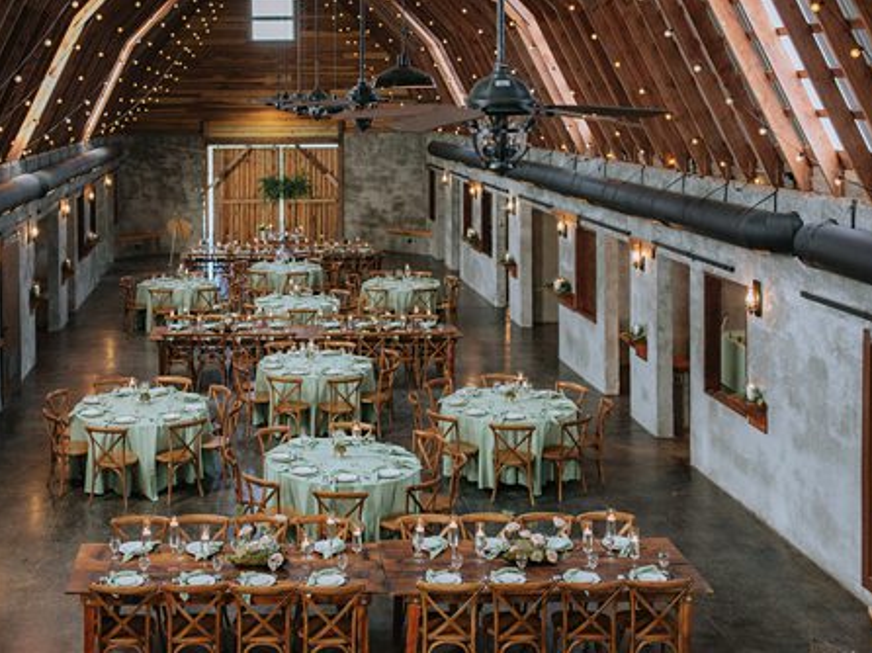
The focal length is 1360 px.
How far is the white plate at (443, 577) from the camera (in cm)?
945.3
